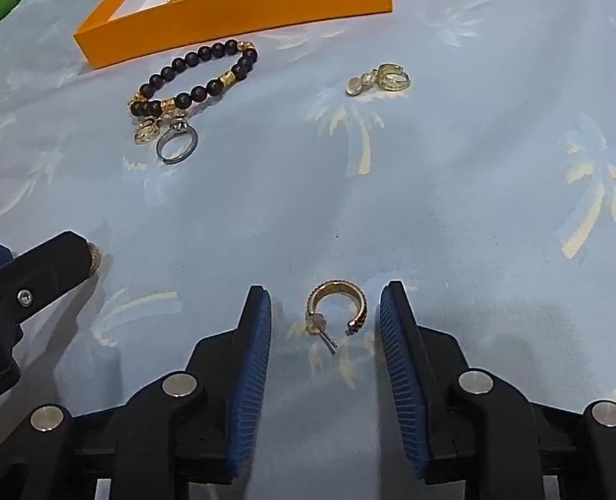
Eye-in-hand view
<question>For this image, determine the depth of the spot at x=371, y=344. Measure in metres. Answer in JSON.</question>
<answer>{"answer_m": 0.122}</answer>
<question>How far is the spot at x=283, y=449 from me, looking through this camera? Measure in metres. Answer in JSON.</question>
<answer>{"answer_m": 0.112}</answer>
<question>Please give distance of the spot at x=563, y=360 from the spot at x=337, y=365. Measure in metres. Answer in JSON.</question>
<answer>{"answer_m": 0.062}</answer>
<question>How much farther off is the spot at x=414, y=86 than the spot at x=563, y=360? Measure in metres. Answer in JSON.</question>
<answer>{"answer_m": 0.070}</answer>
